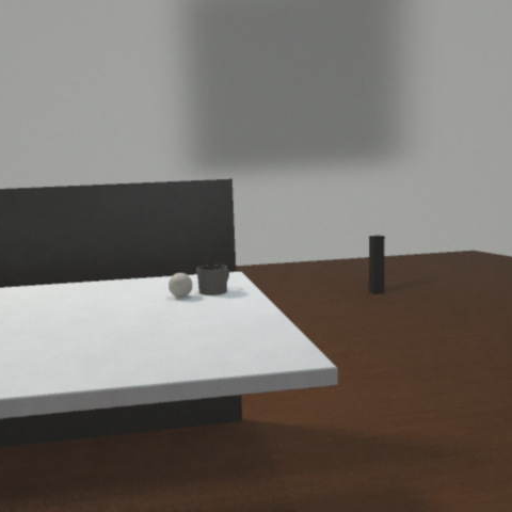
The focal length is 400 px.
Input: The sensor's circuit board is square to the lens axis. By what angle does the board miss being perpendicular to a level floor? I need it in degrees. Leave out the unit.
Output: 8
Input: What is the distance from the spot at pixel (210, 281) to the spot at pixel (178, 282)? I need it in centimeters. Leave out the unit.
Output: 9.0
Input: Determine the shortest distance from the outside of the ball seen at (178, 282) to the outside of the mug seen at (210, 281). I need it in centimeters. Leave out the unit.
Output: 2.2
